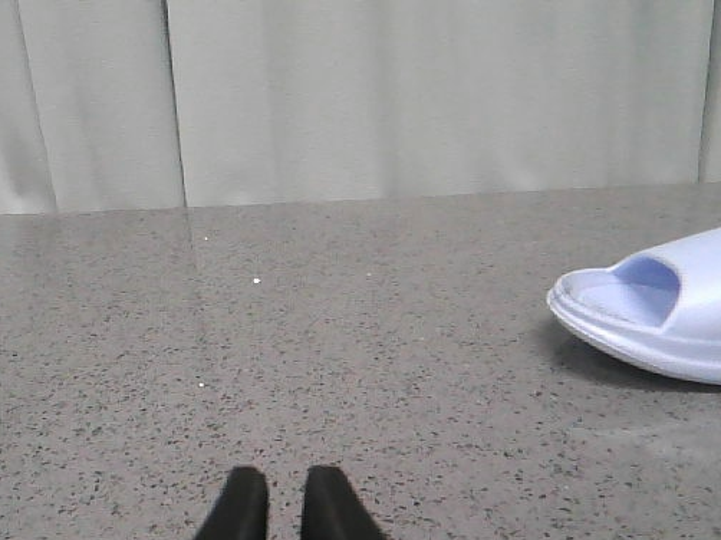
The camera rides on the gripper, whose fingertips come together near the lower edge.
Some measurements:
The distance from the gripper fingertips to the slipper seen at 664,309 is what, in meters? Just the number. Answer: 0.264
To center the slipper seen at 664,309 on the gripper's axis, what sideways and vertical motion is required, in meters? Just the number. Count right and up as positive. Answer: 0.171, -0.036
